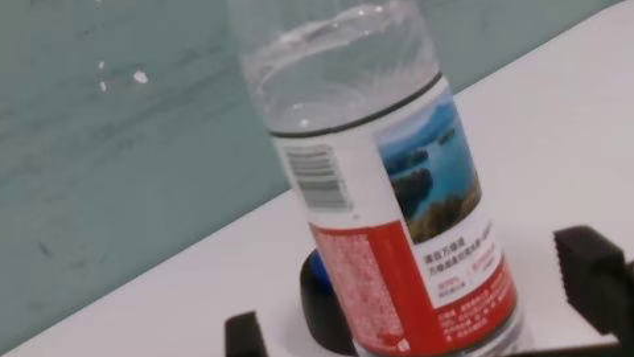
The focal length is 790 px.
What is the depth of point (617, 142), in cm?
47.1
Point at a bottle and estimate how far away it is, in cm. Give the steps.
Pixel: (348, 86)
Edges: (265, 124), (436, 58)
Span in pixels = sqrt((436 - 265)^2 + (124 - 58)^2) = 183 px
Physical span: about 6.1 cm
Distance = focal length * physical span / span in pixels = 790 * 6.1 / 183 = 26.3 cm
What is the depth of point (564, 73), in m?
0.613
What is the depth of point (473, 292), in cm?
27.4
